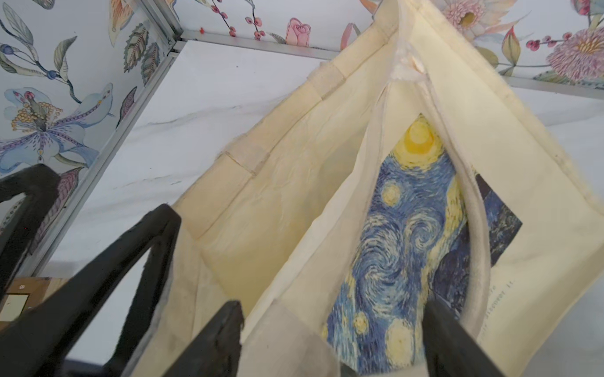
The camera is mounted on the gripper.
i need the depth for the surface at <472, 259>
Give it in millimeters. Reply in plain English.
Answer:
Relative to the camera, the surface at <472, 259> sits at a depth of 223mm.
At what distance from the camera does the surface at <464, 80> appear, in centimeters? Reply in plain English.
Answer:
The surface at <464, 80> sits 22.9cm from the camera.
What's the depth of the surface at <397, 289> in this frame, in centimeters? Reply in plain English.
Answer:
The surface at <397, 289> is at a depth of 21.3cm.
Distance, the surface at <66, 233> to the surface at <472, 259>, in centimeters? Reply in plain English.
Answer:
The surface at <472, 259> lies at a distance from the surface at <66, 233> of about 51.6cm.
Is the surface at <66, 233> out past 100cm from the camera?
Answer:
no
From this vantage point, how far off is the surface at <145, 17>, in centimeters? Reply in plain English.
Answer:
From the lens, the surface at <145, 17> is about 54.1cm away.
